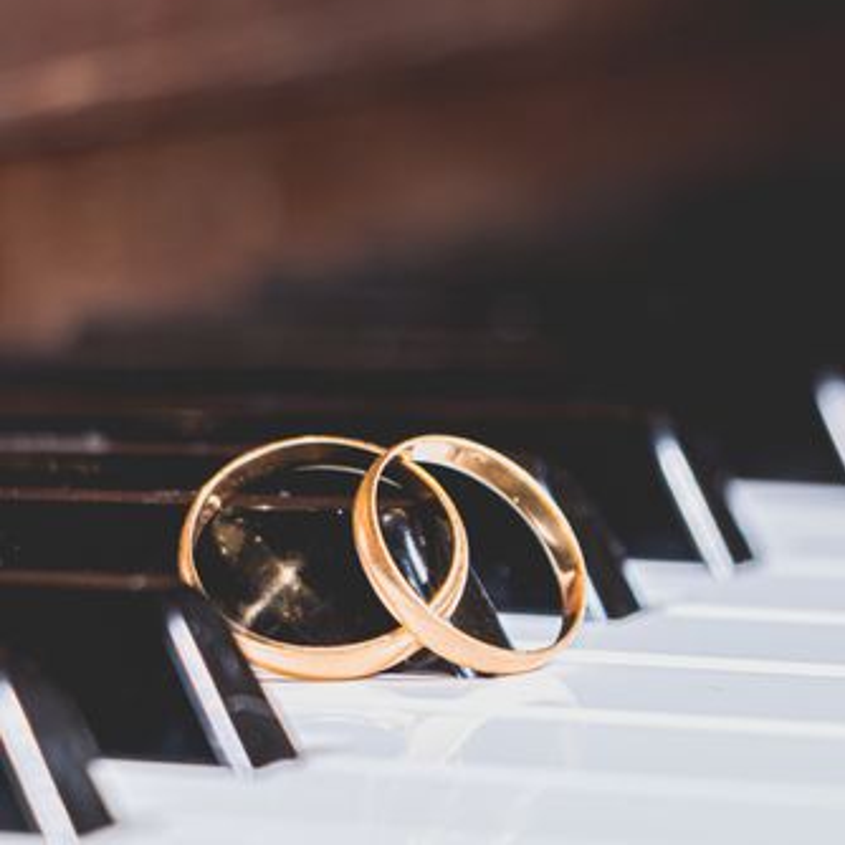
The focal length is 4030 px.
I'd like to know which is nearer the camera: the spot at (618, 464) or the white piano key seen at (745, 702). the white piano key seen at (745, 702)
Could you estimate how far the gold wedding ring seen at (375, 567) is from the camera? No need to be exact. approx. 26 centimetres
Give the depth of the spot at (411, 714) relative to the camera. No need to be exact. approx. 26 centimetres
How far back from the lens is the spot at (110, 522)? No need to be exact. approx. 28 centimetres
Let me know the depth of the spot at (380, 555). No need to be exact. approx. 26 centimetres
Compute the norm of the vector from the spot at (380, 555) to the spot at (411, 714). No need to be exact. approx. 1 centimetre
